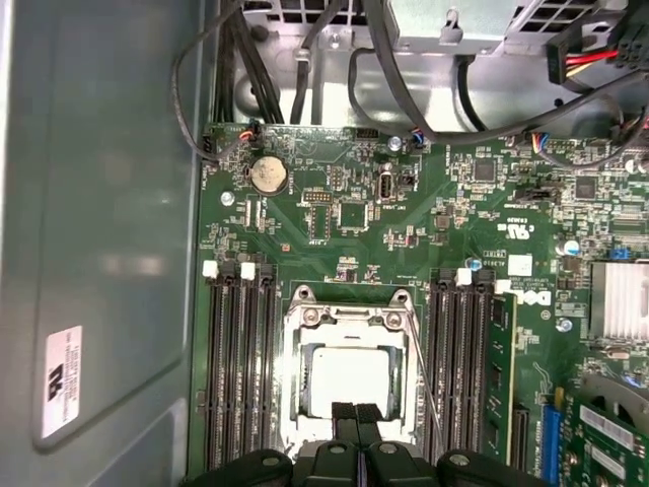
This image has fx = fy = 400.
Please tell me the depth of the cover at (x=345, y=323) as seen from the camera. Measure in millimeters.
223 millimeters
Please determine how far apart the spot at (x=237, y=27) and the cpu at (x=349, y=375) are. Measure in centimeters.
21.0 centimeters
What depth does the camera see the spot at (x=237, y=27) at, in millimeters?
233 millimeters
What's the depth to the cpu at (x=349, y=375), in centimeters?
22.0 centimeters
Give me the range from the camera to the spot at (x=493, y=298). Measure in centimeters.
21.8 centimeters
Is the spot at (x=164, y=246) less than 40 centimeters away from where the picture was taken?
yes
